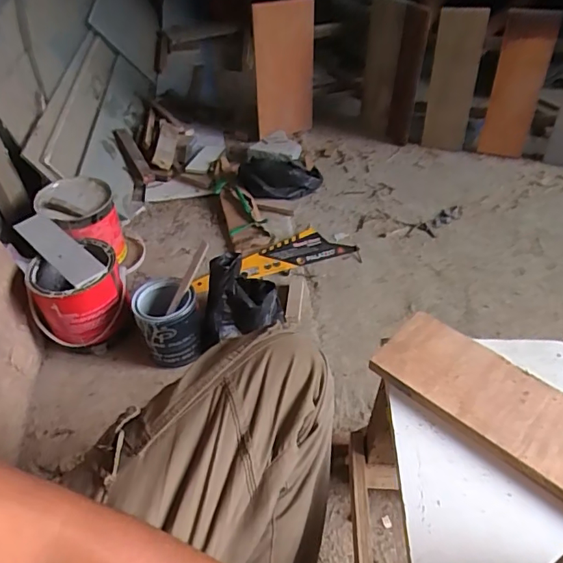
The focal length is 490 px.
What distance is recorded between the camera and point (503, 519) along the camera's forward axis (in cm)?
45.0

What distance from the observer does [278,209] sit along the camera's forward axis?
3.959 ft

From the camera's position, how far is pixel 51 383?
865 mm

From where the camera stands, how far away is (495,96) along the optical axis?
4.083ft

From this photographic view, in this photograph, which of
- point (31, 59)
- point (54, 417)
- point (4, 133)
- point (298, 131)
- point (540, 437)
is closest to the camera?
point (540, 437)

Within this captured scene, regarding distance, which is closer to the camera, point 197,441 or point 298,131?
point 197,441

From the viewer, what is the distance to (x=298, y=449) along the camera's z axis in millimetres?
457

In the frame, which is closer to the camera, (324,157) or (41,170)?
(41,170)

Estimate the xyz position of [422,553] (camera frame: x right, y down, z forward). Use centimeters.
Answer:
(12.6, 24.3, 44.0)

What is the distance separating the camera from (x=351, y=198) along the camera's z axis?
1.253 meters

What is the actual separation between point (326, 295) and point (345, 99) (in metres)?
0.910

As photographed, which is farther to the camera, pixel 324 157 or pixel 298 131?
pixel 298 131

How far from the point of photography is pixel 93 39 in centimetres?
167.6

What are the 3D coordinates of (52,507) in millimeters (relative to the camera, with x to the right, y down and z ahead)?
(-133, 131, 285)

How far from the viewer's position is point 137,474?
406 millimetres

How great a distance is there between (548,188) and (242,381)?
3.612 feet

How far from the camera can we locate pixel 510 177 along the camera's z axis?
1274mm

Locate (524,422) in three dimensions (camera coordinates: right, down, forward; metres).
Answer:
(0.249, 0.144, 0.504)

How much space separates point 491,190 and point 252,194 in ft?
1.965

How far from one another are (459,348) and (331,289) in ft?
1.493

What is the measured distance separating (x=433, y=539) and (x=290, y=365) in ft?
0.665

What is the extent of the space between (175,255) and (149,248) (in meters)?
0.074

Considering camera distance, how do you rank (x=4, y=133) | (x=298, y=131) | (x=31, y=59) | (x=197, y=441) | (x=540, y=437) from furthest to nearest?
(x=298, y=131) → (x=31, y=59) → (x=4, y=133) → (x=540, y=437) → (x=197, y=441)
